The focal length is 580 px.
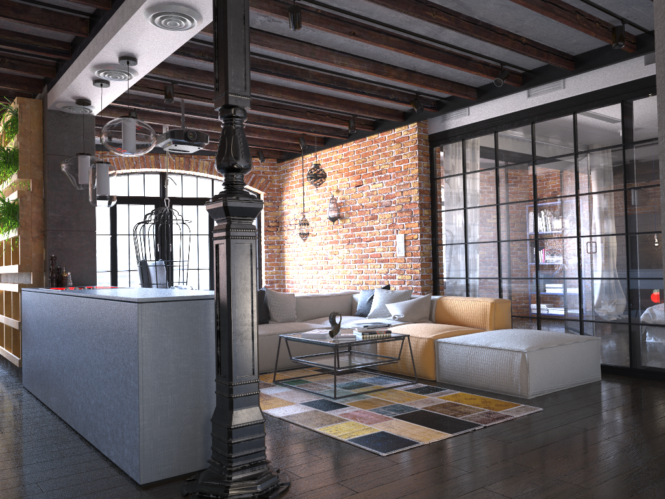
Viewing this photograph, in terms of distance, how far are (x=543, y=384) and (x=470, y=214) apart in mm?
2389

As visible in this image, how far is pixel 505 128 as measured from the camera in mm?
5770

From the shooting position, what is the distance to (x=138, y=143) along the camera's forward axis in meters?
3.81

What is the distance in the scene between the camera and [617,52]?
4.63 m

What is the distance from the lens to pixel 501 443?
3083mm

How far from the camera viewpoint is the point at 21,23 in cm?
378

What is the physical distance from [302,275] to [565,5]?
5236mm

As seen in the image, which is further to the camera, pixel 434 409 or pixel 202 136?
pixel 202 136

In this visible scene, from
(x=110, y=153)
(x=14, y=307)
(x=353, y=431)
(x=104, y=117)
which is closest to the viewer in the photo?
(x=353, y=431)

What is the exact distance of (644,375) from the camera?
4.70m

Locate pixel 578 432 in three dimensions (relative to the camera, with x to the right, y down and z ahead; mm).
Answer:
(1389, 1012, 3254)

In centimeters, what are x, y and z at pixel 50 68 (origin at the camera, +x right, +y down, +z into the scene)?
(-235, -154, 480)

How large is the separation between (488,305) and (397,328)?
0.86 meters

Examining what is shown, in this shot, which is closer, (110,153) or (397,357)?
(397,357)

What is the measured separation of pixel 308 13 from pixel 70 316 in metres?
2.50

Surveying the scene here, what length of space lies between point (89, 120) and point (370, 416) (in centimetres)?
373

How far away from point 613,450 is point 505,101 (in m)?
3.79

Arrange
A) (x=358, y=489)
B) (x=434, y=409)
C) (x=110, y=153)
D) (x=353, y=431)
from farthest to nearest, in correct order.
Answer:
(x=110, y=153) > (x=434, y=409) > (x=353, y=431) > (x=358, y=489)

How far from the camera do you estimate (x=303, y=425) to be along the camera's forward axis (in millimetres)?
3484

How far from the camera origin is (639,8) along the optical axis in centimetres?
404

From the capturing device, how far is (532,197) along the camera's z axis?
18.2 feet

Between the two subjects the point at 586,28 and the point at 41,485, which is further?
the point at 586,28

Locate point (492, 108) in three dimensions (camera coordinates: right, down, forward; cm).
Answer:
(163, -147, 586)
